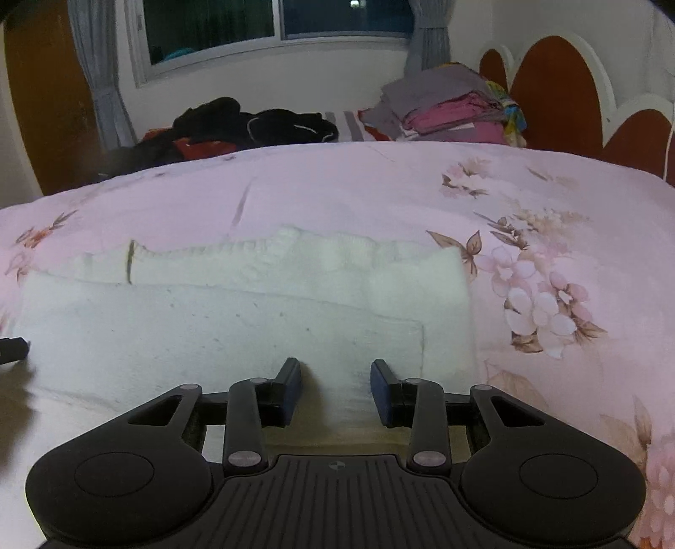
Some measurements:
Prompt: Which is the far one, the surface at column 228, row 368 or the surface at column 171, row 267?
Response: The more distant is the surface at column 171, row 267.

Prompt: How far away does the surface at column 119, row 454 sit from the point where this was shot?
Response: 4.7 centimetres, roughly.

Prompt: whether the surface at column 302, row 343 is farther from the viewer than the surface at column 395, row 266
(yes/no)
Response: No

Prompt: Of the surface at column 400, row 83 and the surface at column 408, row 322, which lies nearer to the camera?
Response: It's the surface at column 408, row 322.

